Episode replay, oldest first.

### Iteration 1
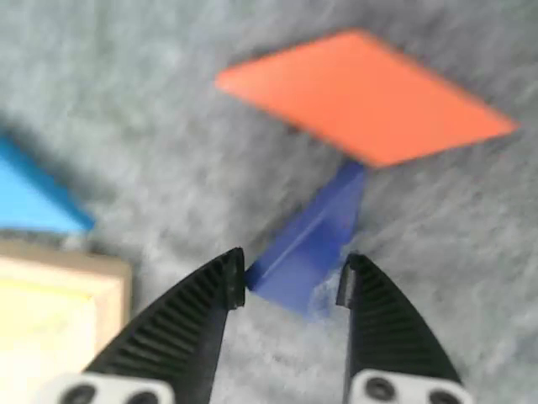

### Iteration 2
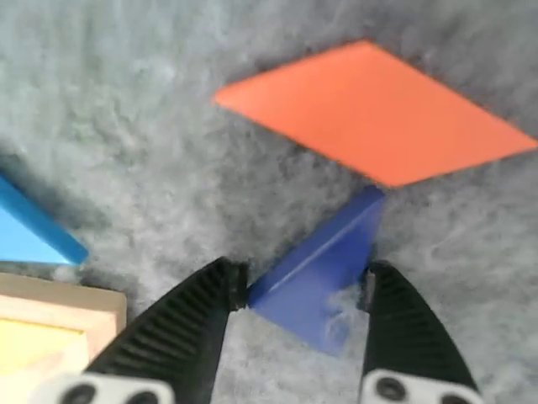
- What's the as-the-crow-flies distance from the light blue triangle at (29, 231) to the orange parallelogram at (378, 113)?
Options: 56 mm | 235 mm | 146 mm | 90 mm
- 90 mm
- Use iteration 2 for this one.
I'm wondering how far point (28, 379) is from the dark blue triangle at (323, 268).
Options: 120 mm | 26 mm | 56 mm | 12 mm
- 120 mm
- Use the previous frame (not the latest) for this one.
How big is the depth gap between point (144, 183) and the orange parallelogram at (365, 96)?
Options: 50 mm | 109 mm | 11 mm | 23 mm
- 23 mm
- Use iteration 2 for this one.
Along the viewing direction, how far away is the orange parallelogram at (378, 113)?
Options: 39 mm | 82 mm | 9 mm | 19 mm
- 82 mm
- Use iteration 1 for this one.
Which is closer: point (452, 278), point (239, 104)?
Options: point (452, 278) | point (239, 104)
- point (239, 104)
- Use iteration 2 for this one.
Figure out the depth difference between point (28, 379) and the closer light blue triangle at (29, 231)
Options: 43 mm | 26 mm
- 43 mm
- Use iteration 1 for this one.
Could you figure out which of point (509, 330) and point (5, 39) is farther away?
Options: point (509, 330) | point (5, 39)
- point (509, 330)
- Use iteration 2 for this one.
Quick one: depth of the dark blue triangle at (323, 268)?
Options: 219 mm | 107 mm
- 107 mm
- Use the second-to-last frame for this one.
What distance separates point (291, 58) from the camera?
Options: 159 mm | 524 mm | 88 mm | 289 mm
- 88 mm
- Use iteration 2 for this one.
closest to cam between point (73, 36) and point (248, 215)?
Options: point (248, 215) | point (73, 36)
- point (73, 36)
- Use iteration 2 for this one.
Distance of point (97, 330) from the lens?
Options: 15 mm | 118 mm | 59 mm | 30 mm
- 118 mm
